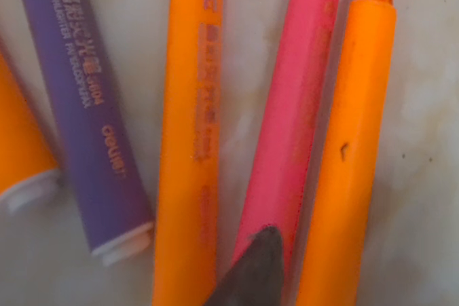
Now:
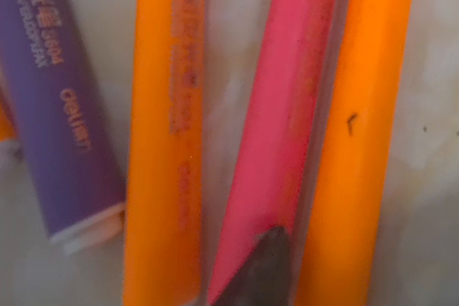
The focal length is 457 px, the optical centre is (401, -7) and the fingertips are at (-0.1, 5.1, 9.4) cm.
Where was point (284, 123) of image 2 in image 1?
[289, 151]
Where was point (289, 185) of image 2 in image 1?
[292, 204]
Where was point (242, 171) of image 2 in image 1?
[253, 193]
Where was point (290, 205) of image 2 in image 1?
[292, 220]
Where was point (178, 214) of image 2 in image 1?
[199, 229]
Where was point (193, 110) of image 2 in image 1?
[212, 142]
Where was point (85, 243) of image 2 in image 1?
[121, 256]
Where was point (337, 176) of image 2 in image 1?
[332, 195]
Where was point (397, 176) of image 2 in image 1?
[381, 196]
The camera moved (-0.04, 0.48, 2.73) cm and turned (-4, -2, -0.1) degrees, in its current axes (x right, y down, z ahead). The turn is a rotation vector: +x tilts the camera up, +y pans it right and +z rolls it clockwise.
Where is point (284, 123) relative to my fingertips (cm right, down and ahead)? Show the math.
In image 1: (289, 151)
Lens distortion: small
Corrected for the turn = (289, 151) rotated by (4, 2, 0.1) degrees = (308, 115)
Shift in x = 308 − 284 = 24 px
Pixels from centre = 308 − 401 = -93 px
Depth = (focal length × move right − pixels from centre × move ahead) / shift = (457 × (-0.04) − (-93) × 2.73) / 24 = (-18.28 − (-253.89)) / 24 = 235.61 / 24 = 9.8 cm
Right of the camera ≈ -2.5 cm
Down from the camera ≈ 2.6 cm
Offset = (right, down, depth) − fingertips = (-2.5, 2.6, 9.8) − (-0.1, 5.1, 9.4) = (-2.4, -2.5, 0.4) cm
Would closing now pinch that exact spot? no
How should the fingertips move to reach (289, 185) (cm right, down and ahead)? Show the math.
In image 1: (292, 204)
Lens distortion: small
Corrected for the turn = (292, 204) rotated by (4, 2, 0.1) degrees = (311, 165)
Shift in x = 311 − 289 = 22 px
Pixels from centre = 311 − 401 = -90 px
Depth = (focal length × move right − pixels from centre × move ahead) / shift = (457 × (-0.04) − (-90) × 2.73) / 22 = (-18.28 − (-245.7)) / 22 = 227.42 / 22 = 10.3 cm
Right of the camera ≈ -2.5 cm
Down from the camera ≈ 4.1 cm
Offset = (right, down, depth) − fingertips = (-2.5, 4.1, 10.3) − (-0.1, 5.1, 9.4) = (-2.4, -1.0, 0.9) cm
Would closing now pinch that exact spot? maybe
